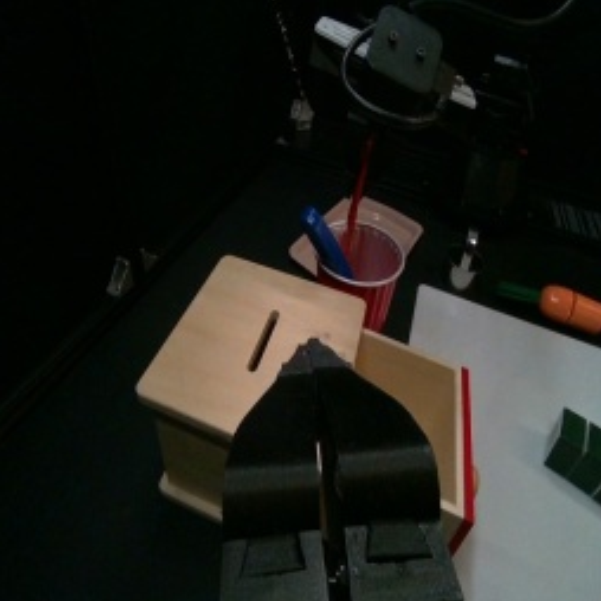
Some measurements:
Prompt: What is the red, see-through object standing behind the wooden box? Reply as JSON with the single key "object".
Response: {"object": "cup"}

Prompt: What is the distance between the camera and the surface at column 88, row 469?
Response: Its depth is about 34.0 cm.

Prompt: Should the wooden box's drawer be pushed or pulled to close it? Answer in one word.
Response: Pushed

Prompt: Pick the farther one: the wooden box @ column 237, row 356 or the toy carrot @ column 566, row 304.
Response: The toy carrot, I'd say.

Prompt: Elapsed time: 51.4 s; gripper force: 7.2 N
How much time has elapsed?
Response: 51.4 seconds

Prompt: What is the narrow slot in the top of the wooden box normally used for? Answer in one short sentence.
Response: It is for dropping thin things, such as coins, into the box.

